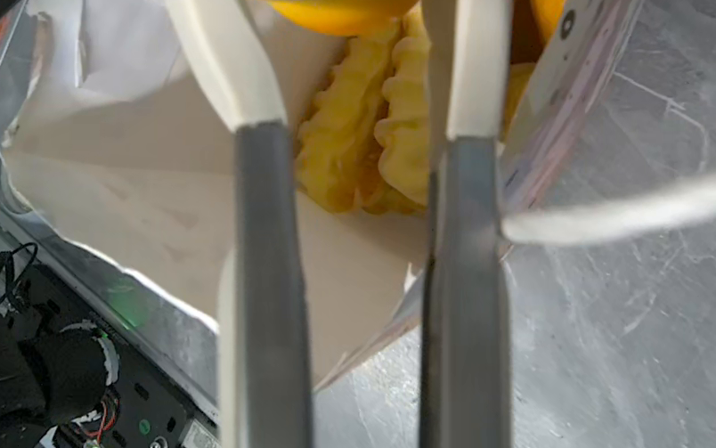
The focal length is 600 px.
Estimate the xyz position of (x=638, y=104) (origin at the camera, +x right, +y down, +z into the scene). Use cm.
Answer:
(16.7, -6.8, 34.7)

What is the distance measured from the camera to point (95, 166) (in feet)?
0.595

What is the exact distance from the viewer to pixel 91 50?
0.595 feet

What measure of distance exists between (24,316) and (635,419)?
46.7 centimetres

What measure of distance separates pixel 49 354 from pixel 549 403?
0.348 meters

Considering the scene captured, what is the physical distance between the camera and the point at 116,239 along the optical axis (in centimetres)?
16.7

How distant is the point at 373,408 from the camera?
0.418 m

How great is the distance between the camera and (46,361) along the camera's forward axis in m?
0.448

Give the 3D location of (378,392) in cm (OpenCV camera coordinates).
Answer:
(1.5, 10.2, 41.7)

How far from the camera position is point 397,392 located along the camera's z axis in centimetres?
41.1

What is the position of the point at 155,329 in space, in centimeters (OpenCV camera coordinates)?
(-15.8, 7.5, 49.0)

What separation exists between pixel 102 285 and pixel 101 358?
6.0 centimetres

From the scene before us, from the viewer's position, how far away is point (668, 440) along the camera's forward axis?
0.349m

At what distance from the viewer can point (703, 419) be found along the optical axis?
1.120 feet

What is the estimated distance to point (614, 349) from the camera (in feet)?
1.175

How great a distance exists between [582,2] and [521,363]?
11.81 inches
